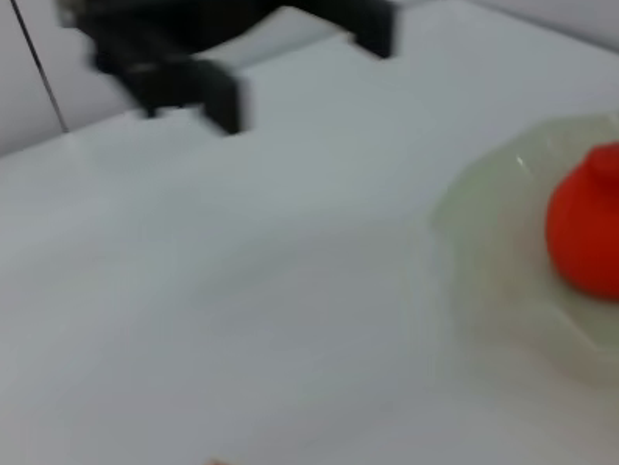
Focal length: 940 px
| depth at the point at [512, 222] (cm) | 52 |
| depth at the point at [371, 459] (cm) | 43 |
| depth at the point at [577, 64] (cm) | 75 |
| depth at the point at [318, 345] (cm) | 51 |
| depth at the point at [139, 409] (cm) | 50 |
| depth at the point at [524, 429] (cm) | 42 |
